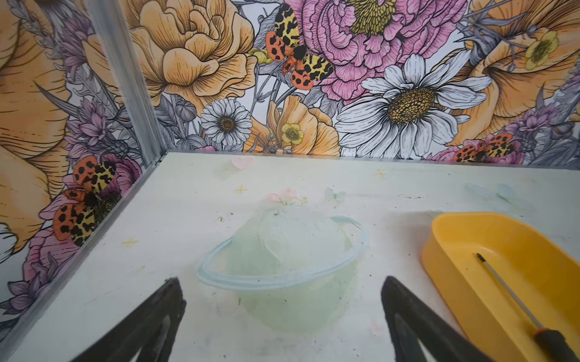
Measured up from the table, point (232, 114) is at 8.6 centimetres.
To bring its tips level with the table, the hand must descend 18.9 centimetres.
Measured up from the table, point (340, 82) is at 16.8 centimetres.
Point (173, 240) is 0.0 centimetres above the table.
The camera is 28.7 centimetres above the table.
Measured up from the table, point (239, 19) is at 26.7 centimetres.
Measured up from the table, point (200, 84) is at 14.8 centimetres.
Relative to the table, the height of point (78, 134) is 11.2 centimetres.
